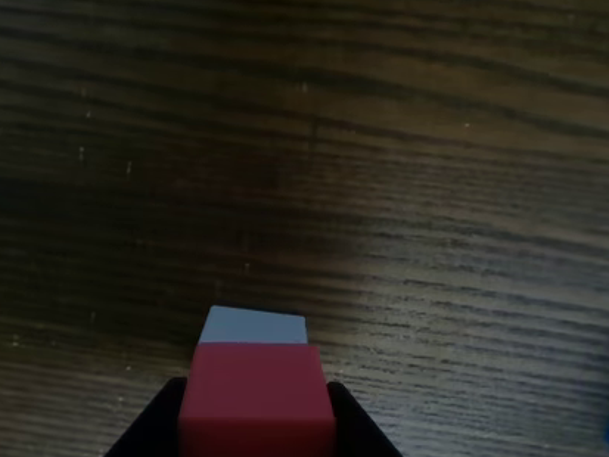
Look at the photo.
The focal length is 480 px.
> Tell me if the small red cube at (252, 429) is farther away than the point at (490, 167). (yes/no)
no
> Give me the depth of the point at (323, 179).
approximately 126 mm
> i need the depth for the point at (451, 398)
approximately 140 mm
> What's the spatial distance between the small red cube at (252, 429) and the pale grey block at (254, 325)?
approximately 45 mm
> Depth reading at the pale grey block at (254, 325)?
approximately 119 mm
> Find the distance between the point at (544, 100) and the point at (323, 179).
approximately 58 mm
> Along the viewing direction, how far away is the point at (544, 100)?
approximately 126 mm
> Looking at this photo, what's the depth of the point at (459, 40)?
approximately 122 mm
